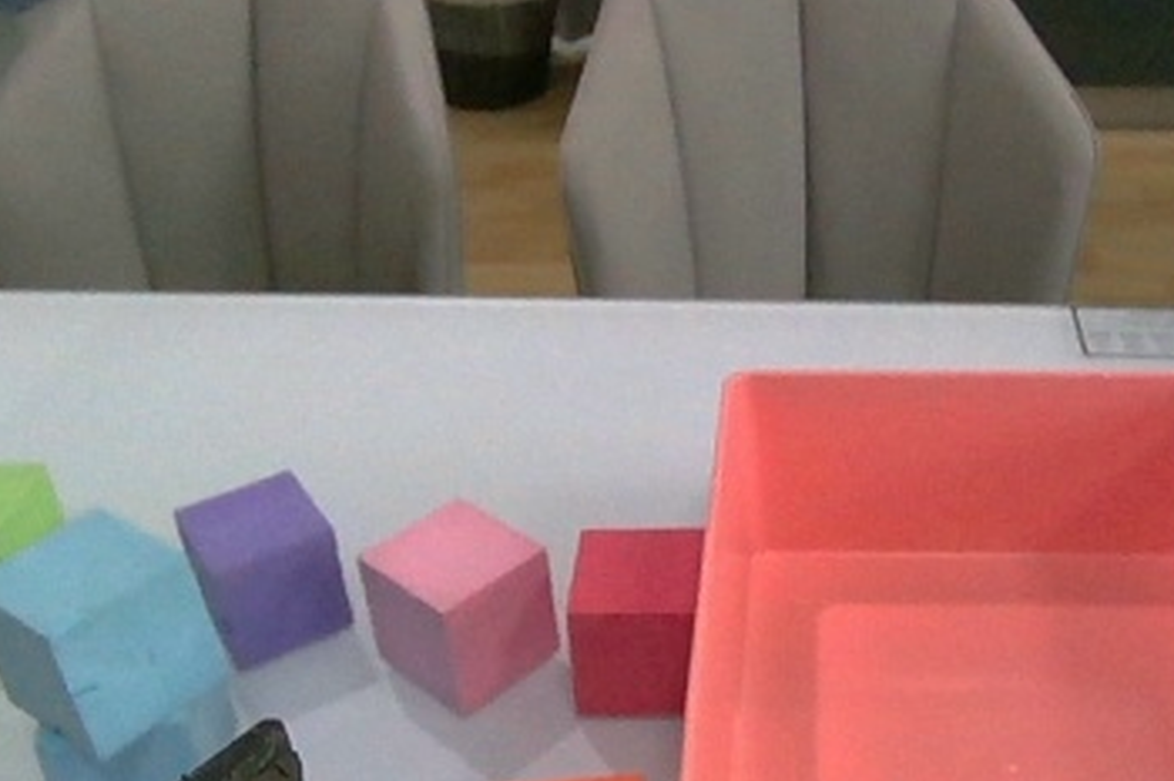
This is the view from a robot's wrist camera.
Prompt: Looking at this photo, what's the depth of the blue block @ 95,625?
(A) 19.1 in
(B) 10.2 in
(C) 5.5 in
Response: A

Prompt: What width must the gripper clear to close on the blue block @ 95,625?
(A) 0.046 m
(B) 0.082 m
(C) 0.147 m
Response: B

